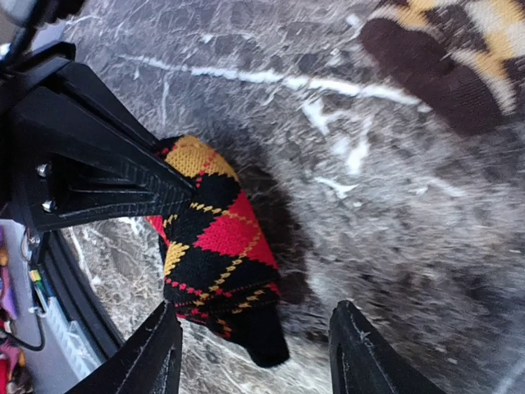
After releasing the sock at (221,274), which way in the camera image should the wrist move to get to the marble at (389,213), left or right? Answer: right
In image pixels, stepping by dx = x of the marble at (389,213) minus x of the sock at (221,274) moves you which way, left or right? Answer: right
